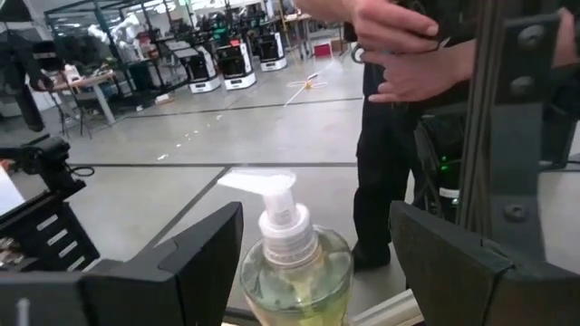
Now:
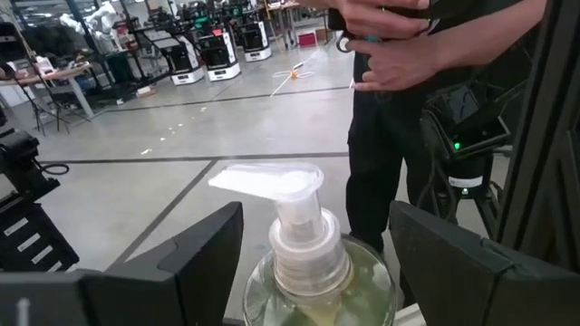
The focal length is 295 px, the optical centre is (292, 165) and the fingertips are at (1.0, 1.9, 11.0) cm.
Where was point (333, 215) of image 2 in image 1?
[306, 208]
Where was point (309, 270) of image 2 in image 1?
[286, 245]
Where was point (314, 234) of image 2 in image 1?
[290, 220]
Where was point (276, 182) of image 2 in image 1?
[265, 181]
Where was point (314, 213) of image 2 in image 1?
[290, 204]
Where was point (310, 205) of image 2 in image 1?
[287, 197]
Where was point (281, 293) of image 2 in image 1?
[268, 266]
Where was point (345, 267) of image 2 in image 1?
[313, 246]
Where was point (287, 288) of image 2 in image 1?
[272, 260]
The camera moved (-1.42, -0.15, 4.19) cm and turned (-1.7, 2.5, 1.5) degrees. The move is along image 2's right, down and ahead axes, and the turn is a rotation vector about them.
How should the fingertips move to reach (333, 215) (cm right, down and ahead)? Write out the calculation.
Same point in image 1: (306, 208)
Lens distortion: small
With the camera's turn undone = (306, 208) rotated by (1.7, -2.5, -1.5) degrees = (294, 199)
Parallax in x = 294 − 333 = -39 px
Pixels from centre = 294 − 292 = 2 px
Depth = (focal length × move right − pixels from centre × move ahead) ÷ parallax = (295 × (-1.42) − 2 × 4.19) ÷ (-39) = (-418.9 − 8.38) ÷ (-39) = -427.28 ÷ (-39) = 11.0 cm
Right of the camera = (x − centre x) × depth ÷ focal length = (333 − 292) × 11.0 ÷ 295 = 1.5 cm
Down from the camera = (y − centre y) × depth ÷ focal length = (215 − 165) × 11.0 ÷ 295 = 1.9 cm
Offset = (right, down, depth) − fingertips = (1.5, 1.9, 11.0) − (1.0, 1.9, 11.0) = (0.5, 0.0, 0.0) cm
Between the fingers? yes
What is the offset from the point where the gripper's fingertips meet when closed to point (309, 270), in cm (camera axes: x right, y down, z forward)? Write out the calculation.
Same point in image 1: (286, 245)
Lens distortion: small
With the camera's turn undone = (286, 245) rotated by (1.7, -2.5, -1.5) degrees = (275, 236)
Parallax in x = 275 − 309 = -34 px
Pixels from centre = 275 − 292 = -17 px
Depth = (focal length × move right − pixels from centre × move ahead) ÷ parallax = (295 × (-1.42) − (-17) × 4.19) ÷ (-34) = (-418.9 − (-71.23)) ÷ (-34) = -347.67 ÷ (-34) = 10.2 cm
Right of the camera = (x − centre x) × depth ÷ focal length = (309 − 292) × 10.2 ÷ 295 = 0.6 cm
Down from the camera = (y − centre y) × depth ÷ focal length = (270 − 165) × 10.2 ÷ 295 = 3.6 cm
Offset = (right, down, depth) − fingertips = (0.6, 3.6, 10.2) − (1.0, 1.9, 11.0) = (-0.4, 1.7, -0.8) cm
Between the fingers? maybe
